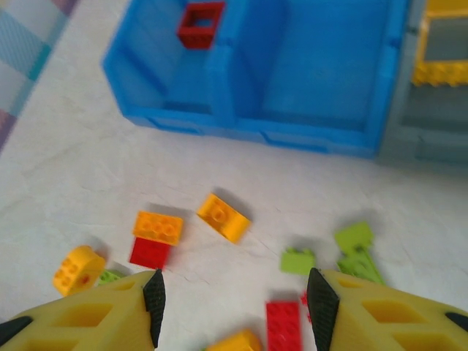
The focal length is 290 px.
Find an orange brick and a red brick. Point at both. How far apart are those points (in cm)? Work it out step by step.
Orange brick: pixel (224, 217), depth ≈ 32.0 cm
Red brick: pixel (284, 324), depth ≈ 27.0 cm
Difference across the image ≈ 11.1 cm
Depth difference = 32.0 − 27.0 = 5.0 cm
Distance = √(difference across the image² + depth difference²) = √(11.1² + 5.0²) = 12.2 cm
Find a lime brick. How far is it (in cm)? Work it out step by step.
Pixel: (298, 260)
Edges: (281, 260), (315, 263)
Size in the image = √((315 − 281)² + (263 − 260)²) = 34 px
True size ≈ 3.2 cm
Distance = focal length × true size ÷ size in the image = 290 × 3.2 ÷ 34 = 27.3 cm
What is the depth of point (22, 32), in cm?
58.1
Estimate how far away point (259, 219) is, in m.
0.328
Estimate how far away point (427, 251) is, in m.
0.266
